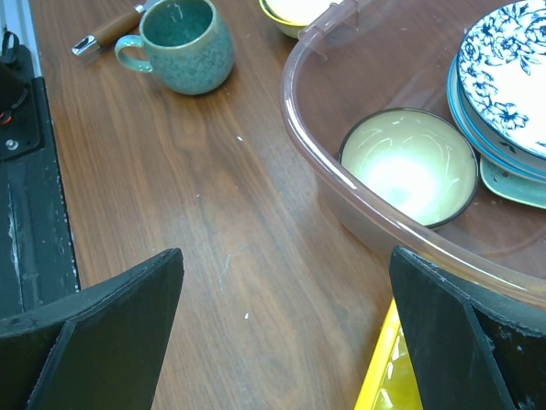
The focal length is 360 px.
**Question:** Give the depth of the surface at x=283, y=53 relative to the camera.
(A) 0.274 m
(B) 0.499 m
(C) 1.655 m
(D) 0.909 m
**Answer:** (B)

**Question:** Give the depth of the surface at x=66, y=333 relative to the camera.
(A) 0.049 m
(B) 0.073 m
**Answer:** (B)

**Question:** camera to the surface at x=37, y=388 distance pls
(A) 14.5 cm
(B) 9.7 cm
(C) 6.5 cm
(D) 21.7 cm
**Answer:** (C)

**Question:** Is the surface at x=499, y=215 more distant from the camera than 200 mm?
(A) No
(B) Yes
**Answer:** (B)

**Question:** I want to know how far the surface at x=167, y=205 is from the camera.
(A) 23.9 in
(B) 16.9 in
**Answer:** (B)

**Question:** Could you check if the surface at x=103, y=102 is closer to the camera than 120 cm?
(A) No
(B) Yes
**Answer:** (B)

